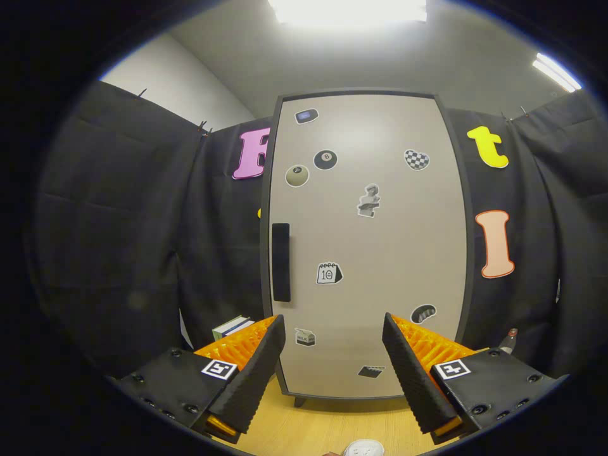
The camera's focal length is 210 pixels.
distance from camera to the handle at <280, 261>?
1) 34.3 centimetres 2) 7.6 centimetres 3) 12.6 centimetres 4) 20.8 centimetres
1)
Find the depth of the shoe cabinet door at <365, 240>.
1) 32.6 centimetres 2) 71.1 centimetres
1)
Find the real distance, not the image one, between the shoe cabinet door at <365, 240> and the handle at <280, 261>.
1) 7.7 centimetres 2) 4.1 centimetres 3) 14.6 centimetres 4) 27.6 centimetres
3)
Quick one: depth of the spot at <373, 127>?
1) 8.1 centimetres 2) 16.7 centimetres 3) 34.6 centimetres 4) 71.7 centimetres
3)
